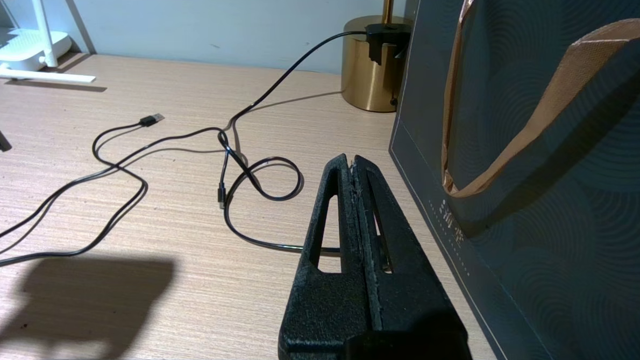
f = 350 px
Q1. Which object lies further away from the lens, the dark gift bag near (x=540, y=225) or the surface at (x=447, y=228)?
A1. The surface at (x=447, y=228)

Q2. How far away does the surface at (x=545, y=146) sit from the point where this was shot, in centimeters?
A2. Approx. 19.8 cm

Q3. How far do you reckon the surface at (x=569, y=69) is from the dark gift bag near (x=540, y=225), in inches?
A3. Approx. 4.4 in

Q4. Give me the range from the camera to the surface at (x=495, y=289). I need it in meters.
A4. Approx. 0.267 m

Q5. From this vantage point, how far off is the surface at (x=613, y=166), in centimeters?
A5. Approx. 16.0 cm

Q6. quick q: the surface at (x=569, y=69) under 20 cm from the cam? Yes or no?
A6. Yes

